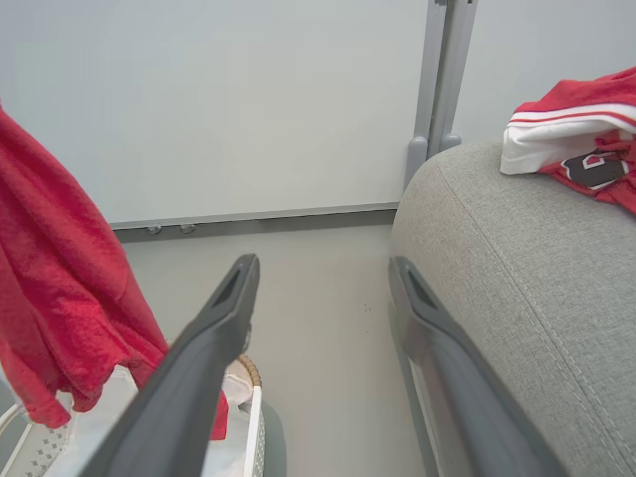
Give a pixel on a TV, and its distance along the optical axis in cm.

This image doesn't seem to have a TV in it.

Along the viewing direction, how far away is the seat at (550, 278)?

Approximately 23.7 centimetres.

